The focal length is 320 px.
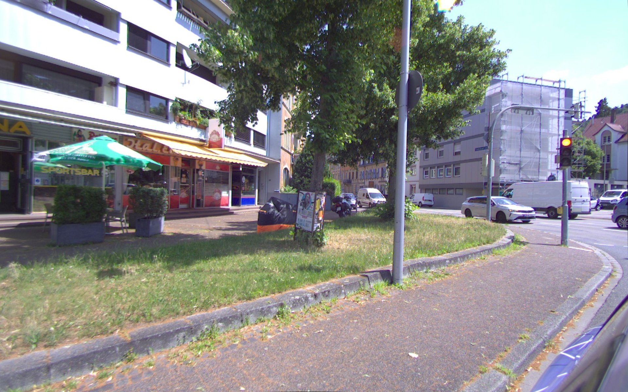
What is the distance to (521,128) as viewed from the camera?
35.6 meters

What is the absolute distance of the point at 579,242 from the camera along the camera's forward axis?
10.1 m

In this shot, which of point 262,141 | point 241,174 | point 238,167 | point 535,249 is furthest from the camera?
point 262,141

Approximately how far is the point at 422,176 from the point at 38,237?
158 feet

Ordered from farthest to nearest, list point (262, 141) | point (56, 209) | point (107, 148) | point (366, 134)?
point (262, 141)
point (366, 134)
point (107, 148)
point (56, 209)

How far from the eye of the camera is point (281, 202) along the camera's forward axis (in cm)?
1066

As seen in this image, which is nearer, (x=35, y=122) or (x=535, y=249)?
(x=535, y=249)

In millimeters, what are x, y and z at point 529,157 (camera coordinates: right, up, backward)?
(24507, 3755, -36186)

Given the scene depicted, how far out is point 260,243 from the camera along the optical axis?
7.13 metres

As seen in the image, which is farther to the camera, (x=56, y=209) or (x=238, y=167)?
(x=238, y=167)

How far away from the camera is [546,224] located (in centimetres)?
1596

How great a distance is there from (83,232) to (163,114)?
9.37 m

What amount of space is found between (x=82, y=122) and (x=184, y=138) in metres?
4.21

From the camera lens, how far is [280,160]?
24.9 m

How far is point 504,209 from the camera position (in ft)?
58.9

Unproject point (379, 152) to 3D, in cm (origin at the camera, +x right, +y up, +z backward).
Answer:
(253, 140, -1178)

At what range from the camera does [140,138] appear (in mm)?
14164

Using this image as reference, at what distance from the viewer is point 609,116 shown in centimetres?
5822

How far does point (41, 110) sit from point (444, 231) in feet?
42.6

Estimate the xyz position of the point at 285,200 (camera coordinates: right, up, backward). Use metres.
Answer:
(-0.82, -0.26, -10.81)

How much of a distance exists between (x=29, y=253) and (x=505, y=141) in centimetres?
4302

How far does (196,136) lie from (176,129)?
1.29 m
